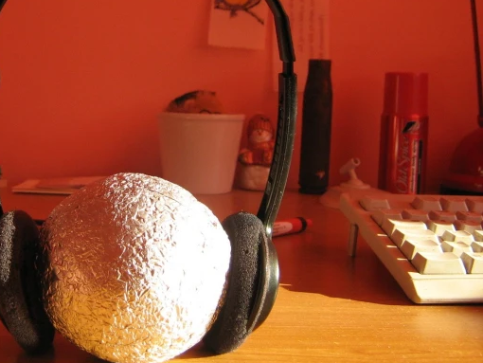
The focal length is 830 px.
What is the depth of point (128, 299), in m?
0.37
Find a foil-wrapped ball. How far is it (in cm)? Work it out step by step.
Position in the image: (133, 268)
Edge pixels: (66, 198), (201, 338)
Span in pixels = √((201 − 66)² + (338 − 198)²) = 194 px
True span ≈ 8.9 cm
Distance = focal length × true span ÷ span in pixels = 830 × 8.9 ÷ 194 = 38.1 cm
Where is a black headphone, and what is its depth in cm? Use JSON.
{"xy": [18, 229], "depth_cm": 39.7}
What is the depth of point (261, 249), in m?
0.40
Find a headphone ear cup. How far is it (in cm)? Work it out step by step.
Position in the image: (19, 282)
Edge pixels: (8, 212), (30, 353)
Span in pixels = √((30 − 8)² + (353 − 212)²) = 143 px
True span ≈ 6.7 cm
Distance = focal length × true span ÷ span in pixels = 830 × 6.7 ÷ 143 = 38.9 cm
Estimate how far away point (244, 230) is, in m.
0.41
